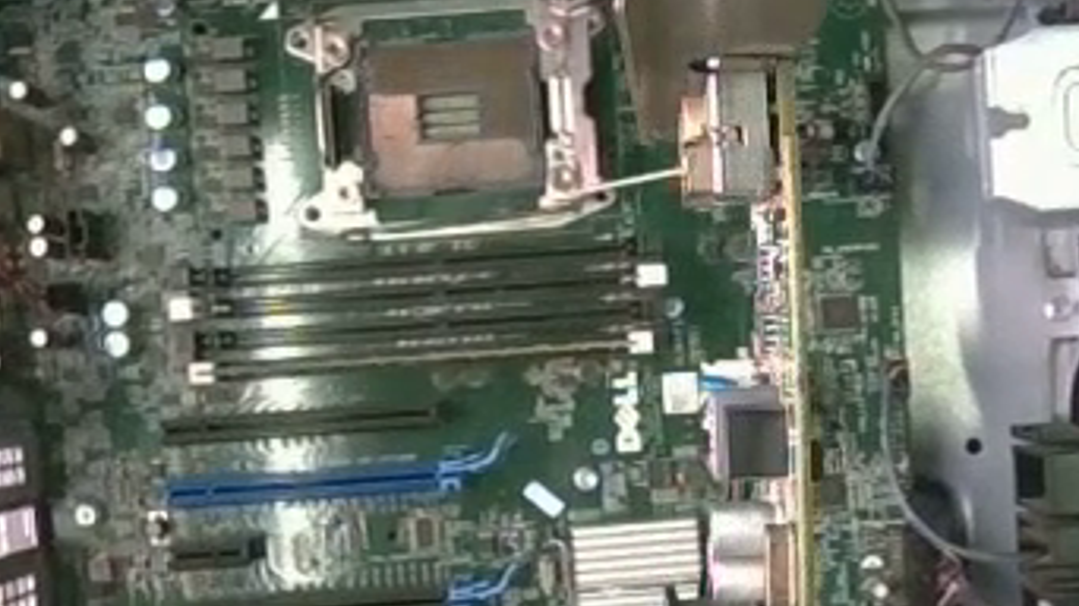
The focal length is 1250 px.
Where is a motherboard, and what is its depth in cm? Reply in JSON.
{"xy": [427, 367], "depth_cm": 40.8}
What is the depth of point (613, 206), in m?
0.408
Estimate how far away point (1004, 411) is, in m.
0.428
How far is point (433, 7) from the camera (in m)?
0.402
